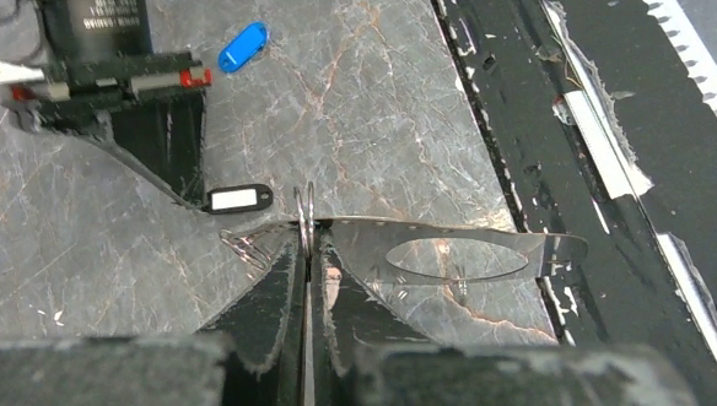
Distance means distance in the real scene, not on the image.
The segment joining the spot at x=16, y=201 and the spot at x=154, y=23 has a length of 19.3 cm.
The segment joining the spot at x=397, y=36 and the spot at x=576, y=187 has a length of 15.7 cm.
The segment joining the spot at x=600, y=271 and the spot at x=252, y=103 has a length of 25.5 cm.
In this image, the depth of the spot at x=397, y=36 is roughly 37.2 cm.
